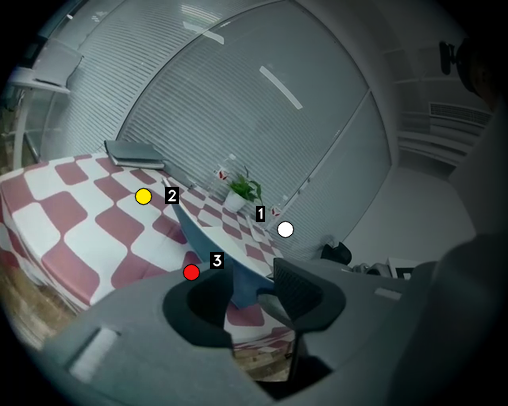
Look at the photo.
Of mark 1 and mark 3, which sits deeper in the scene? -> mark 1
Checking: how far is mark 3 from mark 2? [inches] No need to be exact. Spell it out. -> thirteen inches
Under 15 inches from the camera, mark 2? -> yes
